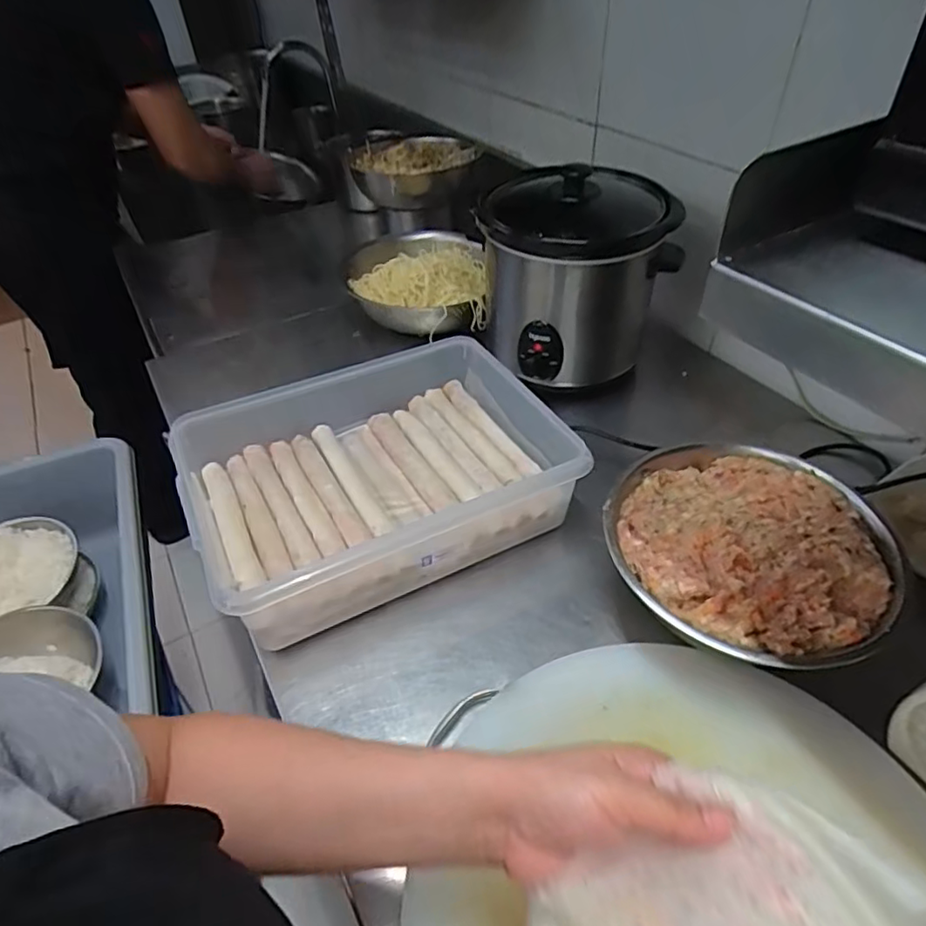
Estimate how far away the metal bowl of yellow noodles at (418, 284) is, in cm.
92.6
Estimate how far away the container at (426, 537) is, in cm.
62.4
